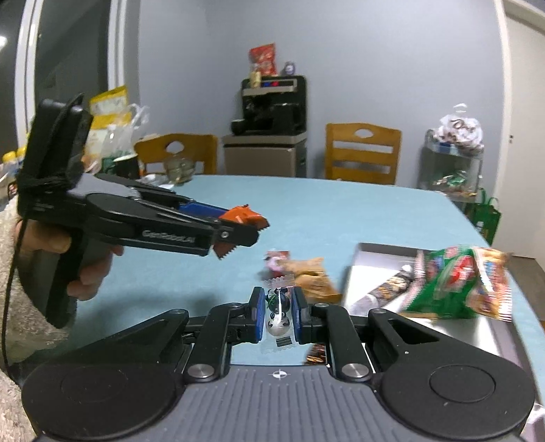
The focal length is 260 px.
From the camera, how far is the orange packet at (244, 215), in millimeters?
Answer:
Looks like 240 mm.
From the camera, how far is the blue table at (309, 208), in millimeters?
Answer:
Looks like 575 mm.
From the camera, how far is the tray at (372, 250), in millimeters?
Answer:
Looks like 345 mm.
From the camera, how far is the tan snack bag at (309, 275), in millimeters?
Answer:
Looks like 274 mm.
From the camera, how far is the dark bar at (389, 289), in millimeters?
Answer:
Looks like 276 mm.
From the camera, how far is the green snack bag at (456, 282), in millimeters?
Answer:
Looks like 218 mm.
